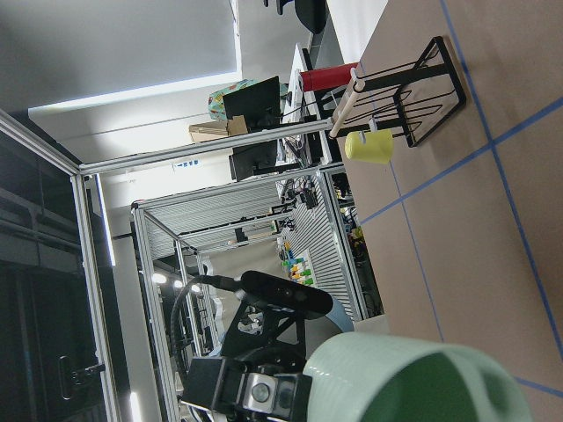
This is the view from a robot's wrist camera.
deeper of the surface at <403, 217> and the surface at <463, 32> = surface at <403, 217>
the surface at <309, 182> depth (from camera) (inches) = 89.0
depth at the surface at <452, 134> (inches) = 29.7
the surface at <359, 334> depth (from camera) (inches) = 9.1
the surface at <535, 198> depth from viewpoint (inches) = 23.0
